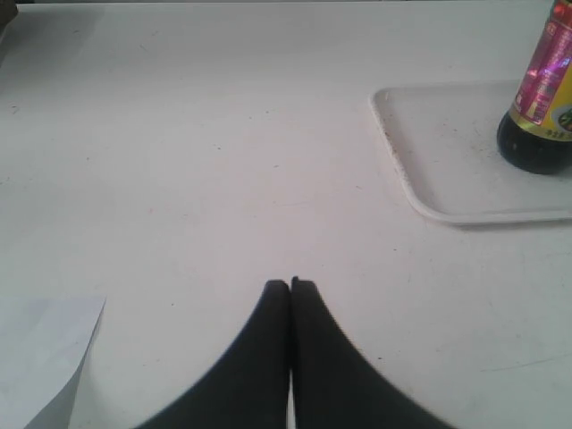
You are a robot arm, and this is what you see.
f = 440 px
How far away from the viewer does the spot at pixel (499, 85) sit? Roughly is fine. Say it as you would aloud.

Four hundred seventy-two millimetres

Estimate the camera's range to the spot at pixel (402, 375). Roughly is fine. Say it as you would aloud.

Two hundred forty-three millimetres

Is the distance from the camera to the spot at pixel (544, 138) greater than the distance to the spot at pixel (385, 327)? (yes/no)

Yes

Please tell me whether the tray near (438, 179) or the spot at pixel (345, 411) is farther from the camera.

The tray near (438, 179)

Depth to the spot at pixel (483, 179), please. Roughly is fine. Say it as you would aloud.

Three hundred sixty-seven millimetres

does the spot at pixel (80, 79) exceed 1000 millimetres in distance from the camera
(yes/no)

No

